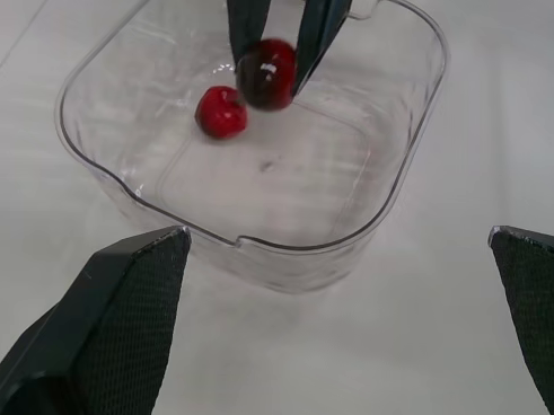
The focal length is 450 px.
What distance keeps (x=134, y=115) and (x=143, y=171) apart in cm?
4.1

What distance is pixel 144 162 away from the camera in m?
0.250

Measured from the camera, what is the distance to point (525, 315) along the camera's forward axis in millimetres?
86

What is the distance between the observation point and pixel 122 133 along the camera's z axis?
0.856ft

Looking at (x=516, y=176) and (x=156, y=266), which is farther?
(x=516, y=176)

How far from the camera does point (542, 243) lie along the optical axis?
81 mm

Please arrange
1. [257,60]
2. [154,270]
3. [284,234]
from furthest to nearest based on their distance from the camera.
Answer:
[284,234] > [257,60] > [154,270]

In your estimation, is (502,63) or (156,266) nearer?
(156,266)

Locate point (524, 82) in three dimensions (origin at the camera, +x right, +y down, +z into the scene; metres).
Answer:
(0.167, -0.084, 0.290)

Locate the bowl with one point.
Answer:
(407, 141)

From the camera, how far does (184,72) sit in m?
0.276

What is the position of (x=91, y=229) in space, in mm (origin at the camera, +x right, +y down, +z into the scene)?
(-96, 11, 236)

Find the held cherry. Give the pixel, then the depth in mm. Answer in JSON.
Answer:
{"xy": [267, 73], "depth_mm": 177}

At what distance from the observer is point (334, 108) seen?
0.275 meters

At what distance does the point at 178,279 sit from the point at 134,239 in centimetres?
1.3

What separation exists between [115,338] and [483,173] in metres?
0.242

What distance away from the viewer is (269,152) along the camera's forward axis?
0.853ft

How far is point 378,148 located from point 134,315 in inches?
8.45

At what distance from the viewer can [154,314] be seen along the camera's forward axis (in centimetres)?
8.0
